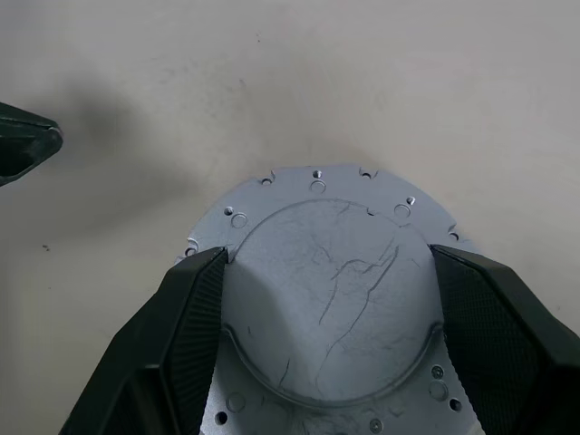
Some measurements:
Would you say the spot at <427, 257> sits under 3 inches away from the camera?
No
What distance separates the spot at <474, 322> from the camera?
2.9 inches
Using depth, how far is the spot at <452, 323> from the spot at <304, 333>?
1.4 inches
For this image, is the spot at <452, 323> less than 6.2 inches away from the camera?
Yes
Is the spot at <371, 325> more distant from the camera than 5.1 inches?
No
What's the distance to the spot at <304, 333> from the camera position?
3.4 inches
Guess how far the spot at <153, 325> is from the lens.
2.4 inches
